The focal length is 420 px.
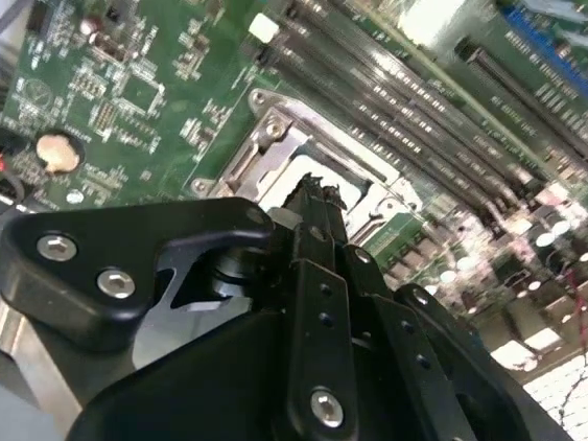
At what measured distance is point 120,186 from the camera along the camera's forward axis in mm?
214

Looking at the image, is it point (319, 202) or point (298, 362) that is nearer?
point (298, 362)

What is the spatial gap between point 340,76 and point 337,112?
1.6cm

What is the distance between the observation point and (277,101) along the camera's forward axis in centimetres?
18.5

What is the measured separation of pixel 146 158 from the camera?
204 mm

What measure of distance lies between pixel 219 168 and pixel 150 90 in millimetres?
48

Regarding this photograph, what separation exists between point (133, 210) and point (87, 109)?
13.0 cm

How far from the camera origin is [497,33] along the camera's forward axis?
0.167 metres

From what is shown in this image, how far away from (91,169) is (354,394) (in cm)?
18.9

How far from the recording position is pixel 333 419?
62 millimetres

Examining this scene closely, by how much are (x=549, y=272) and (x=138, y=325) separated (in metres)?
0.235

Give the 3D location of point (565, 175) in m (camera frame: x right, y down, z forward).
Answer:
(0.130, -0.022, 0.200)

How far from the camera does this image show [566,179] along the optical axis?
0.202 meters

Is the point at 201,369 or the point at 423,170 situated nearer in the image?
the point at 201,369

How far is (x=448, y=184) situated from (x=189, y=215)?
14.8 cm

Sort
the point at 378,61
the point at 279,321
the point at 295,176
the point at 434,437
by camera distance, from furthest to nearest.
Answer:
the point at 295,176, the point at 378,61, the point at 279,321, the point at 434,437

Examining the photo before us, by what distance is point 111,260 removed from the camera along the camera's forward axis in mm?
73

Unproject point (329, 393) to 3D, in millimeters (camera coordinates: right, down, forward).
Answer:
(6, 28, 66)

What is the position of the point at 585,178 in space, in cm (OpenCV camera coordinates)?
(14.1, -2.0, 20.2)

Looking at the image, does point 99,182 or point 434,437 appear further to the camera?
point 99,182

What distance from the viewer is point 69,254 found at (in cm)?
7.0

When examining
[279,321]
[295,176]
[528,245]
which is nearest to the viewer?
[279,321]

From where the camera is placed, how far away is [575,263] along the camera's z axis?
0.738 feet
